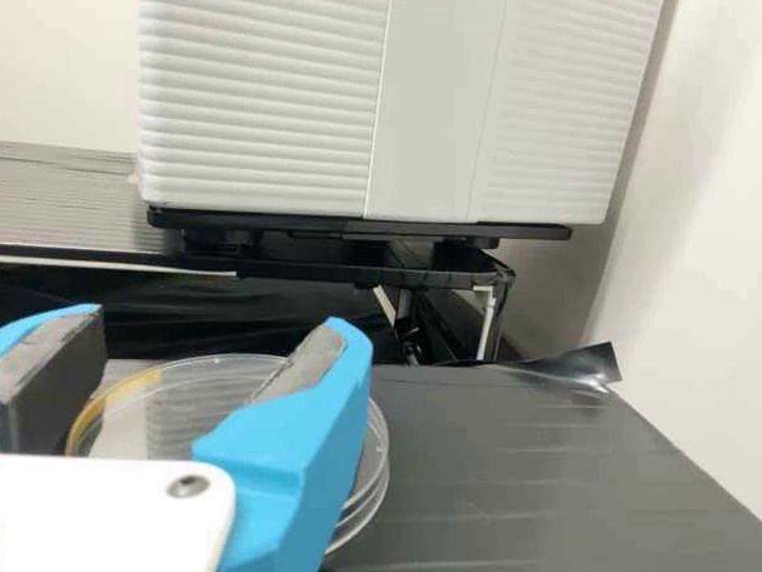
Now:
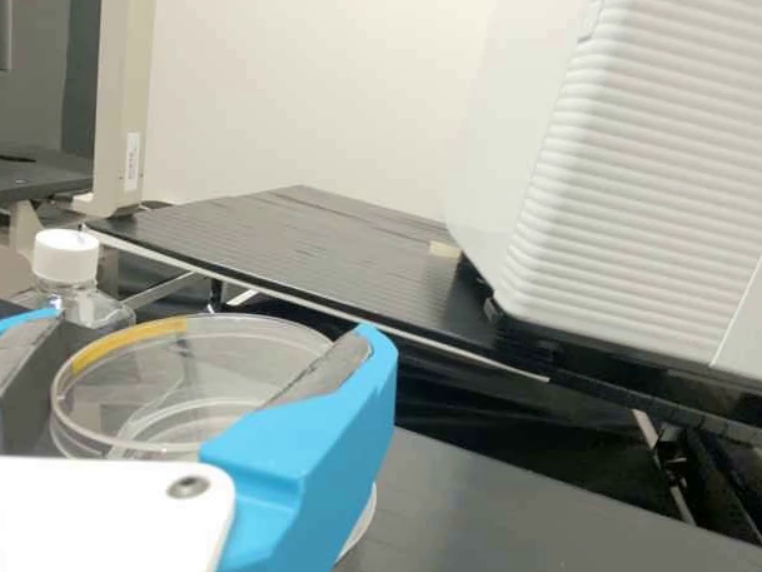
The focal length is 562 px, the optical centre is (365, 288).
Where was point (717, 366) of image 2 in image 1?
[371, 215]
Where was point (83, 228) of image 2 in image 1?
out of view
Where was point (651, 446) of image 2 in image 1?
[392, 325]
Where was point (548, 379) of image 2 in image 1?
[236, 273]
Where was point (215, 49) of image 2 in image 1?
out of view
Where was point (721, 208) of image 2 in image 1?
[328, 50]
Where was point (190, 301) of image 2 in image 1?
out of view
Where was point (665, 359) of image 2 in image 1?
[325, 220]
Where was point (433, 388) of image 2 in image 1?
[177, 329]
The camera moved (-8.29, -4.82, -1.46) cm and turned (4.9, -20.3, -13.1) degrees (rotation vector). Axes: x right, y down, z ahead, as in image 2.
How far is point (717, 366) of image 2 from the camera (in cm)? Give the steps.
In image 1: (371, 215)
Lens distortion: small
Corrected for the turn = (371, 215) rotated by (-4.9, 20.3, 13.1) degrees = (590, 287)
Shift in x = 590 - 717 = -127 px
Pixels from centre = 590 - 365 = 225 px
Depth = (focal length × move right - pixels from centre × move ahead) / shift = (562 × (-8.29) - 225 × (-1.46)) / (-127) = (-4658.98 - (-328.5)) / (-127) = -4330.48 / (-127) = 34.1 cm
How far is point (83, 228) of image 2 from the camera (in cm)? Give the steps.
In image 1: out of view, so can't triangulate
Depth by eye ≈ 47.8 cm
